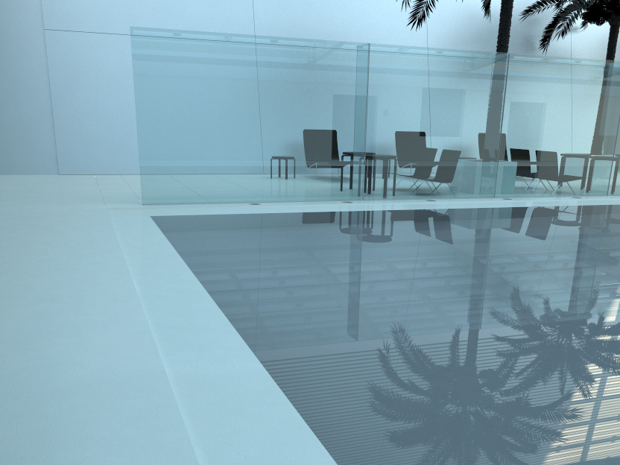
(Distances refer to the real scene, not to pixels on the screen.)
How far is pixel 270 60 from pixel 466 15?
10.6 meters

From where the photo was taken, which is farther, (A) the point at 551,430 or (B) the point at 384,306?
(B) the point at 384,306

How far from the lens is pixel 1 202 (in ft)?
35.8

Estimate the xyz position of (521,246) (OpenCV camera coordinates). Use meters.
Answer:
(2.64, 0.17, 8.14)

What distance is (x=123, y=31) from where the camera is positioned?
55.1 feet

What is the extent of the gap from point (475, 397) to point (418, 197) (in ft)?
30.6

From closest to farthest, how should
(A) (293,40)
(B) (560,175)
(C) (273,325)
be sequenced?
1. (C) (273,325)
2. (A) (293,40)
3. (B) (560,175)

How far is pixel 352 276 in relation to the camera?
6316 mm

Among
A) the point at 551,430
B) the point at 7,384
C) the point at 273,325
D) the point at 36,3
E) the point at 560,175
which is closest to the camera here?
the point at 551,430

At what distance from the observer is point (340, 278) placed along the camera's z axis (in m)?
6.24

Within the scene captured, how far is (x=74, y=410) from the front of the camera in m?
3.14

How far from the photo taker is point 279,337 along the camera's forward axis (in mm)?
4444

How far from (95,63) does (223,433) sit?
1516cm

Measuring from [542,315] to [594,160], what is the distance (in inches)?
386

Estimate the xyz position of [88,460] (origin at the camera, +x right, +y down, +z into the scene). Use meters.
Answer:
(-0.94, 0.96, 2.65)

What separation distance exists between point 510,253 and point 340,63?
5.39 metres

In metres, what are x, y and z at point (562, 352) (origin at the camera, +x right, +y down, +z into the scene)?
(1.68, 0.79, 4.22)

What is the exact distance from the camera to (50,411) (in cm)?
313

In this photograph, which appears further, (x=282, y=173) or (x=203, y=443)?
(x=282, y=173)

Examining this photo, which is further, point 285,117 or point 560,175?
point 560,175

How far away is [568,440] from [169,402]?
1.99m

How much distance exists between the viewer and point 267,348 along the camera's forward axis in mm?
4224

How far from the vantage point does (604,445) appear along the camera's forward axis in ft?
9.58
